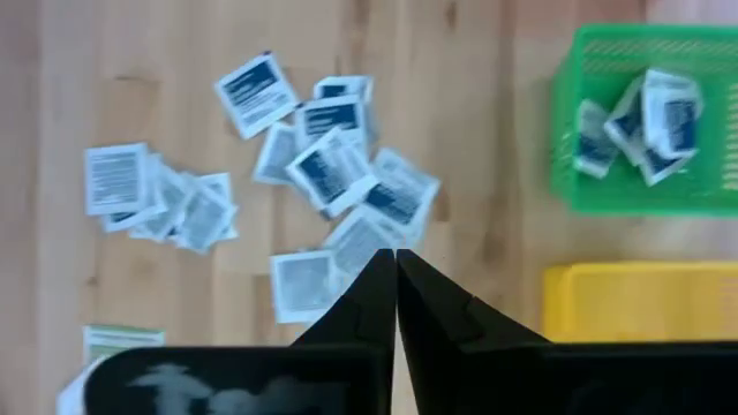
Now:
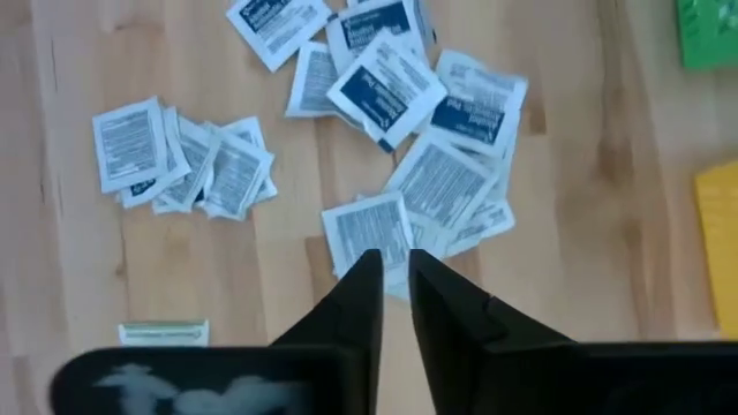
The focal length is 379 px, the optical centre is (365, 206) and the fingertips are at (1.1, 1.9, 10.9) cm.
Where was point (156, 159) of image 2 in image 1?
[138, 195]
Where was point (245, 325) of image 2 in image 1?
[196, 338]
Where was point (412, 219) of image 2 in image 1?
[338, 274]
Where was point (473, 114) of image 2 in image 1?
[396, 200]
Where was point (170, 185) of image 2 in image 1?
[147, 218]
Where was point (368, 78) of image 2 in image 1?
[319, 161]
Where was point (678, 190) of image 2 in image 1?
[532, 278]
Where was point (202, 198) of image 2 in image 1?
[174, 233]
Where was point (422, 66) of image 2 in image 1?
[363, 158]
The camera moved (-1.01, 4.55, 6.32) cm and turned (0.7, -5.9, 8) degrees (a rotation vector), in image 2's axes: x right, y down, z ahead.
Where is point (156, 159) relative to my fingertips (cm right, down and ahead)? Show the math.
Match in image 1: (138, 195)
Lens distortion: small
Corrected for the turn = (138, 195) rotated by (-0.7, 5.9, -8) degrees = (189, 227)
Disparity in y = 227 - 159 = 68 px
Pixels from centre = 227 - 206 = 21 px
Depth = (focal length * move down - pixels from centre * move ahead) / disparity = (379 * 4.55 - 21 * 6.32) / 68 = (1724.45 - 132.72) / 68 = 1591.73 / 68 = 23.4 cm
Right of the camera = (x - centre x) * depth / focal length = (156 - 365) * 23.4 / 379 = -12.9 cm
Down from the camera = (y - centre y) * depth / focal length = (159 - 206) * 23.4 / 379 = -2.9 cm
From the fingertips = (right, down, depth) - fingertips = (-12.9, -2.9, 23.4) - (1.1, 1.9, 10.9) = (-14.0, -4.8, 12.5) cm
Would the fingertips close on that exact spot? no
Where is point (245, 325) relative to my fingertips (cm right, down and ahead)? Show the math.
Match in image 1: (196, 338)
Lens distortion: small
Corrected for the turn = (196, 338) rotated by (-0.7, 5.9, -8) degrees = (259, 357)
Disparity in y = 357 - 325 = 32 px
Pixels from centre = 357 - 206 = 151 px
Depth = (focal length * move down - pixels from centre * move ahead) / disparity = (379 * 4.55 - 151 * 6.32) / 32 = (1724.45 - 954.32) / 32 = 770.13 / 32 = 24.1 cm
Right of the camera = (x - centre x) * depth / focal length = (245 - 365) * 24.1 / 379 = -7.6 cm
Down from the camera = (y - centre y) * depth / focal length = (325 - 206) * 24.1 / 379 = 7.6 cm
From the fingertips = (right, down, depth) - fingertips = (-7.6, 7.6, 24.1) - (1.1, 1.9, 10.9) = (-8.7, 5.7, 13.2) cm
Would the fingertips close on that exact spot? no
